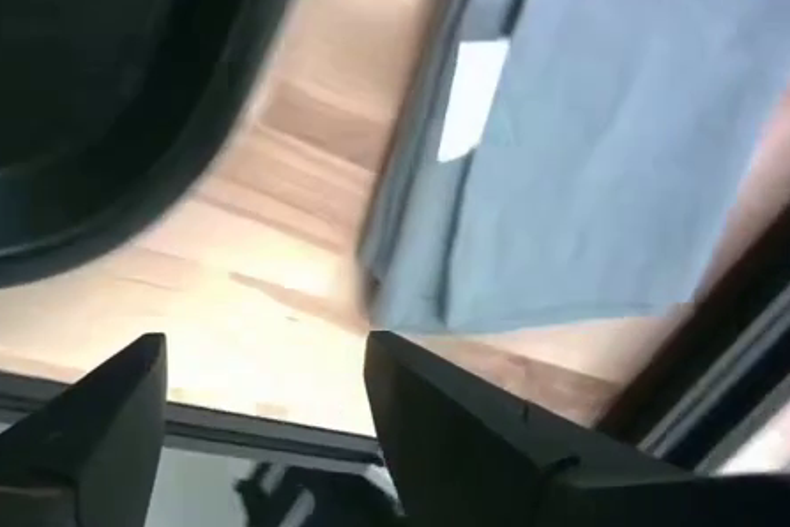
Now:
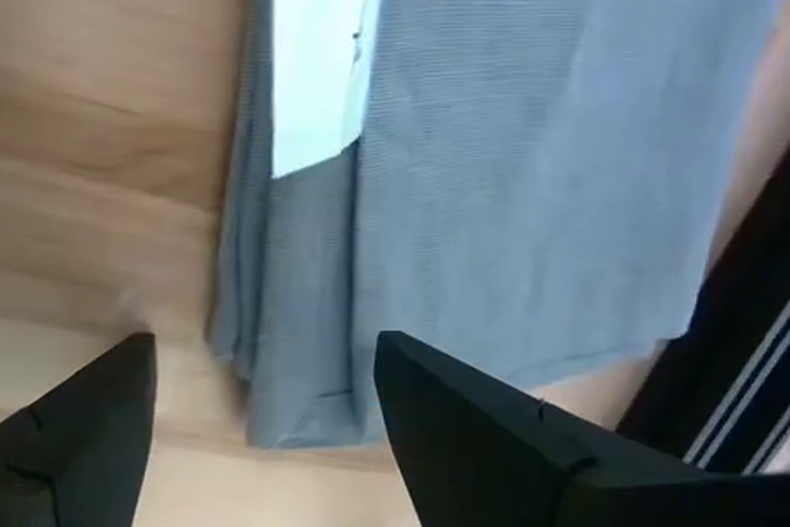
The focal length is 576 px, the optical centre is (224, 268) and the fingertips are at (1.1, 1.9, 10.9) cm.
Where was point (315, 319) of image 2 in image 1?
[427, 247]
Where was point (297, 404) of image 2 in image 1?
[407, 300]
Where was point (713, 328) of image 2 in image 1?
[721, 313]
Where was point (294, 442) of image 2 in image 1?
[399, 324]
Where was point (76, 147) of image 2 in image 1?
[312, 128]
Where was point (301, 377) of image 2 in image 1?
[412, 283]
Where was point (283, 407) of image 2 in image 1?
[399, 301]
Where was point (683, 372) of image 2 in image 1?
[697, 336]
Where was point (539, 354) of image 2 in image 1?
[571, 298]
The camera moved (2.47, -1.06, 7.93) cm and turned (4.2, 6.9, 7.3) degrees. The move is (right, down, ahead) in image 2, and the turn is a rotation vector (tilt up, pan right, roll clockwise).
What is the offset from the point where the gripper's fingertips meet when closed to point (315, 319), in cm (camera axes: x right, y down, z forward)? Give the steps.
Same point in image 1: (427, 247)
Lens distortion: small
Corrected for the turn = (427, 247) rotated by (-4.2, -6.9, -7.3) degrees = (350, 269)
Parallax in y = 269 − 319 = -50 px
Pixels from centre = 269 − 268 = 1 px
Depth = (focal length × move down − pixels from centre × move ahead) ÷ parallax = (576 × (-1.06) − 1 × 7.93) ÷ (-50) = (-610.56 − 7.93) ÷ (-50) = -618.49 ÷ (-50) = 12.4 cm
Right of the camera = (x − centre x) × depth ÷ focal length = (315 − 224) × 12.4 ÷ 576 = 2.0 cm
Down from the camera = (y − centre y) × depth ÷ focal length = (319 − 268) × 12.4 ÷ 576 = 1.1 cm
From the fingertips = (right, down, depth) − fingertips = (2.0, 1.1, 12.4) − (1.1, 1.9, 10.9) = (0.9, -0.8, 1.5) cm
Between the fingers? no
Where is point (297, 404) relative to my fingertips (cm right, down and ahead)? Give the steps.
Same point in image 1: (407, 300)
Lens distortion: small
Corrected for the turn = (407, 300) rotated by (-4.2, -6.9, -7.3) degrees = (339, 322)
Parallax in y = 322 − 404 = -82 px
Pixels from centre = 322 − 268 = 54 px
Depth = (focal length × move down − pixels from centre × move ahead) ÷ parallax = (576 × (-1.06) − 54 × 7.93) ÷ (-82) = (-610.56 − 428.22) ÷ (-82) = -1038.78 ÷ (-82) = 12.7 cm
Right of the camera = (x − centre x) × depth ÷ focal length = (297 − 224) × 12.7 ÷ 576 = 1.6 cm
Down from the camera = (y − centre y) × depth ÷ focal length = (404 − 268) × 12.7 ÷ 576 = 3.0 cm
From the fingertips = (right, down, depth) − fingertips = (1.6, 3.0, 12.7) − (1.1, 1.9, 10.9) = (0.5, 1.1, 1.8) cm
Between the fingers? maybe
